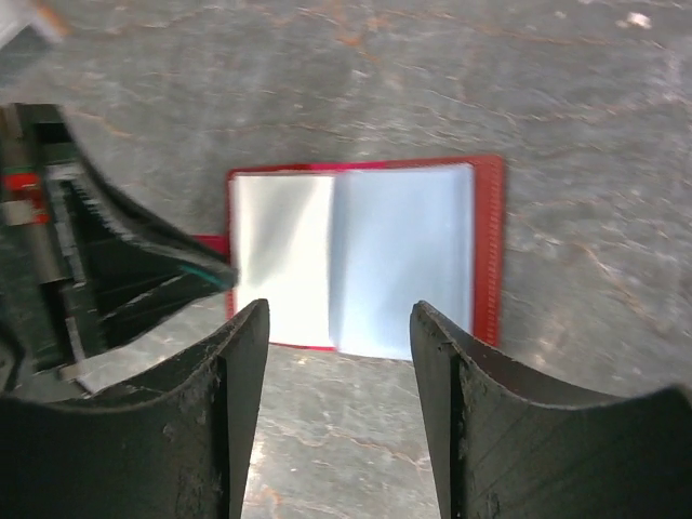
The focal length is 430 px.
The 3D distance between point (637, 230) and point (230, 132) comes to 22 cm.
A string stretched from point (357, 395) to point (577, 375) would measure 11 cm.
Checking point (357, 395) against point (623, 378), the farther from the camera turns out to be point (357, 395).
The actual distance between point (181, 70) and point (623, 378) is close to 31 cm.
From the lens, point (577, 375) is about 20 cm away.
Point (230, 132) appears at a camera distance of 26 cm.
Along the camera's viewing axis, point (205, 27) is 27 cm out.
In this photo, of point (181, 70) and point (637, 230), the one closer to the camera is point (637, 230).
